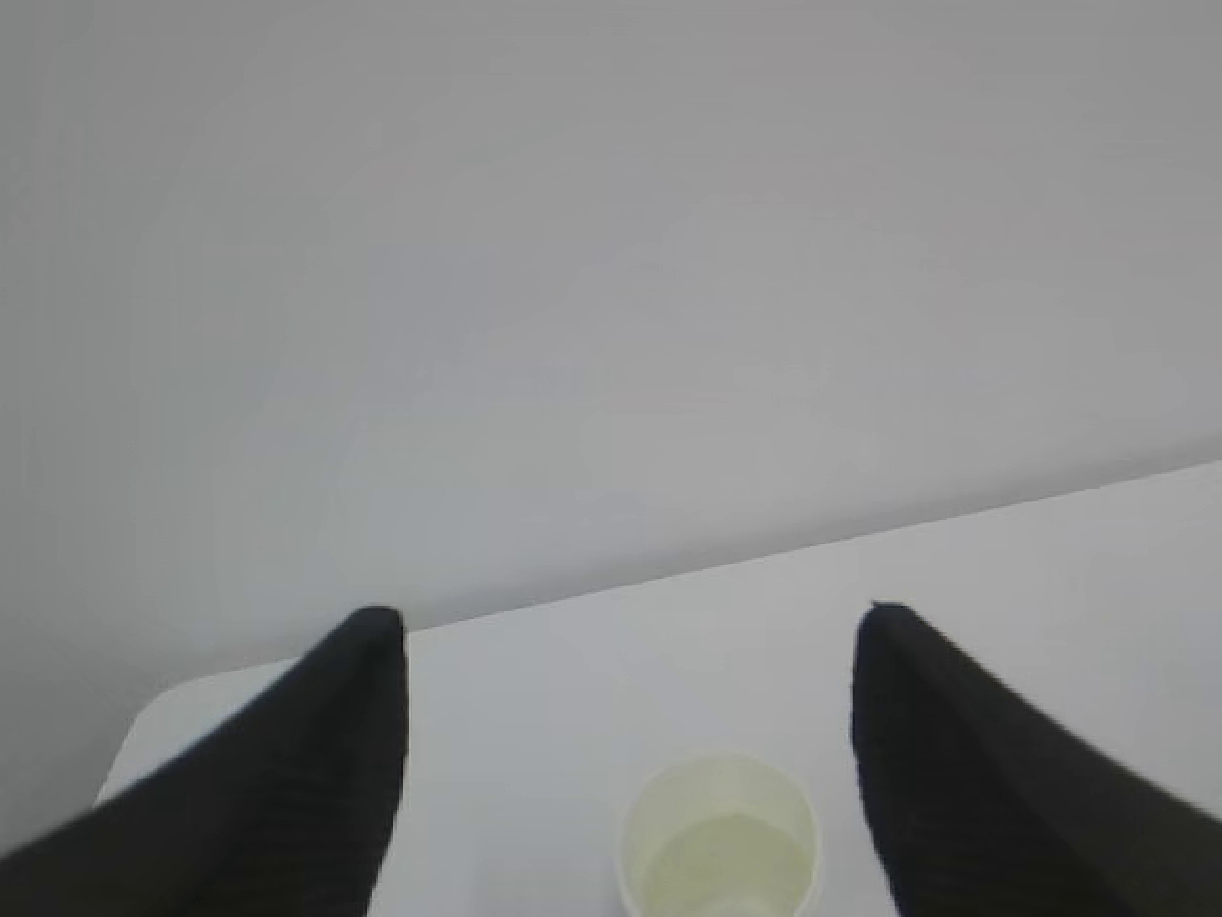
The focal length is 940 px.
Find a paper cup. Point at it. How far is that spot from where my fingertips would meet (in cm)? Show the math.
Where the fingertips would meet: at (632, 705), depth ≈ 12.0 cm
Paper cup: at (720, 839), depth ≈ 34.0 cm
Forward = object depth − fingertip depth = 34.0 − 12.0 = 22.0 cm
Right of the fingertips ≈ 3.7 cm
Down from the fingertips ≈ 11.3 cm
Straight-line distance = √(forward² + right² + down²) = √(22.0² + 3.7² + 11.3²) = 25.0 cm
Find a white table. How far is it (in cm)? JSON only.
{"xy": [1032, 572], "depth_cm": 50.6}
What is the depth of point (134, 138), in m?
0.418
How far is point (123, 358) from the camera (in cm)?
47.3
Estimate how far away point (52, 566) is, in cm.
53.4
